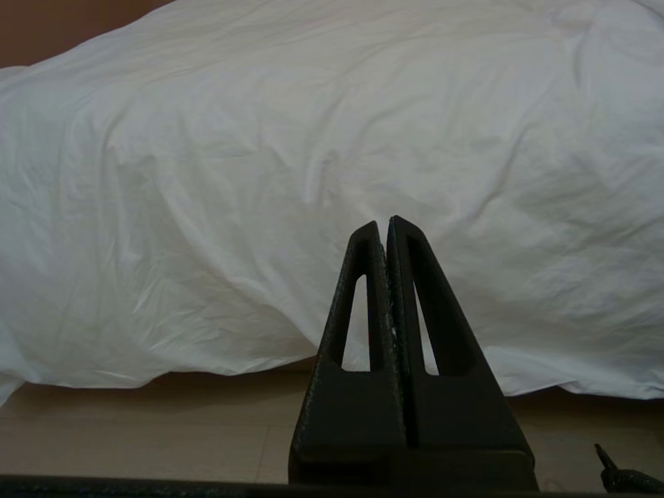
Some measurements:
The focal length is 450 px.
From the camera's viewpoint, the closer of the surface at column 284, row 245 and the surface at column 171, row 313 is the surface at column 284, row 245.
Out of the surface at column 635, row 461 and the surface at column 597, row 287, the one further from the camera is the surface at column 635, row 461.
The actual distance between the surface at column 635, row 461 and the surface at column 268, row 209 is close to 0.711 m.
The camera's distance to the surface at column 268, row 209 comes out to 0.579 m.
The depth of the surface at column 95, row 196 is 0.630 m.
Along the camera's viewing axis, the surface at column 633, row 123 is 0.503 m out.
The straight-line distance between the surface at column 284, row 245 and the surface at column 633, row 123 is 0.434 m.
